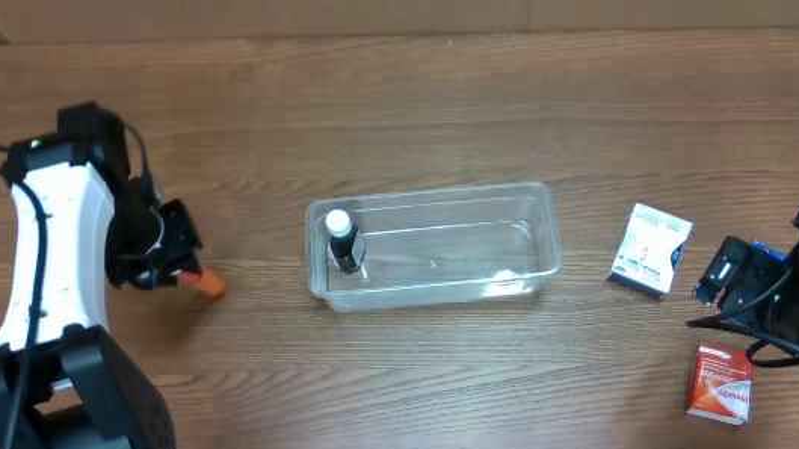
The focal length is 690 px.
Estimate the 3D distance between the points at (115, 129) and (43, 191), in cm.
16.9
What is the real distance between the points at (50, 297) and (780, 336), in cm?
56.1
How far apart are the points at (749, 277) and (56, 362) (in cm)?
56.6
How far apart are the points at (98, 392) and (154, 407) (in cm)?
6.1
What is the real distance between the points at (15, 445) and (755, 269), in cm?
60.1
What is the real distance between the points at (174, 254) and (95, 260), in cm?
20.3
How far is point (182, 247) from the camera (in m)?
0.734
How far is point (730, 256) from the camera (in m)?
0.643
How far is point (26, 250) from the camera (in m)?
0.503
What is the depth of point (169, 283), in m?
0.793
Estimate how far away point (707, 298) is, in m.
0.655
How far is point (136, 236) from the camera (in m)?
0.683
